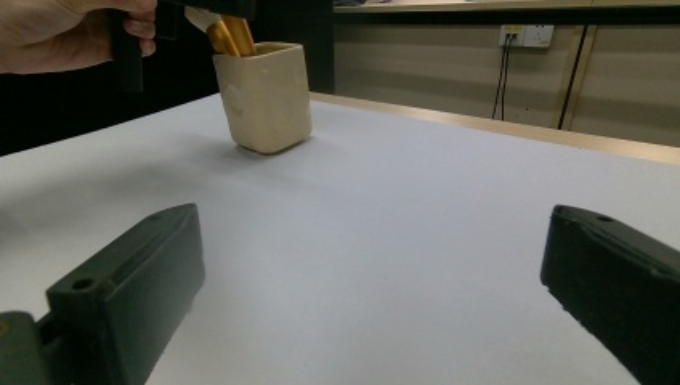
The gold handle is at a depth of 0.369 m.
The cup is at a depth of 0.361 m.
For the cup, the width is 0.097 m.
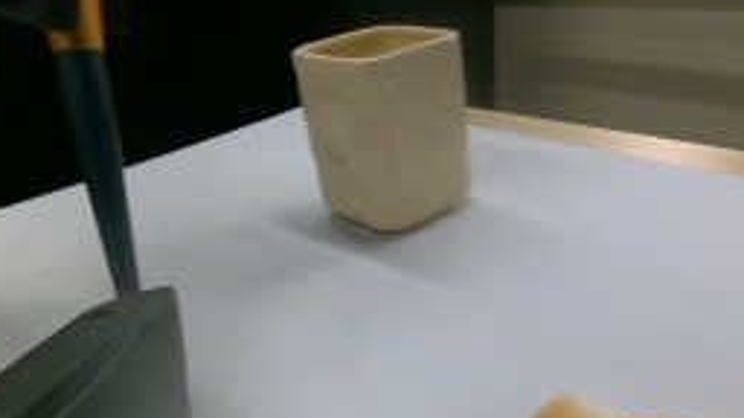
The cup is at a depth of 0.349 m.
